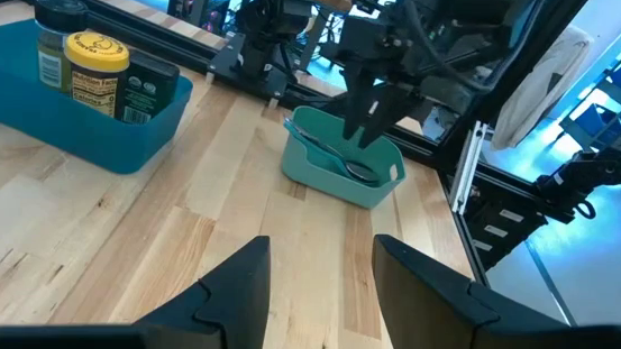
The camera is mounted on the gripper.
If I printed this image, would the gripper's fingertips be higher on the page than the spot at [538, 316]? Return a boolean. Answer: True.
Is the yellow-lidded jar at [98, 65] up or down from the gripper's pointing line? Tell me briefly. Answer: Go up.
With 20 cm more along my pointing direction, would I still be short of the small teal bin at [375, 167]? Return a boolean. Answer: true
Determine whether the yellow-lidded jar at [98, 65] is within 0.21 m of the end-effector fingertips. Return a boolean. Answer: false
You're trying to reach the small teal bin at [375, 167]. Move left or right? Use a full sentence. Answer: In the photo, the small teal bin at [375, 167] is found to the right of the gripper.
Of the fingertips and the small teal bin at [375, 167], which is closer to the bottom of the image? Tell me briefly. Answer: The fingertips are nearer the bottom of the image than the small teal bin at [375, 167].
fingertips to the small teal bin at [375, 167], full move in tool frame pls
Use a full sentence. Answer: Shift 10.4 cm to the right, 9.4 cm down and 40.4 cm forward.
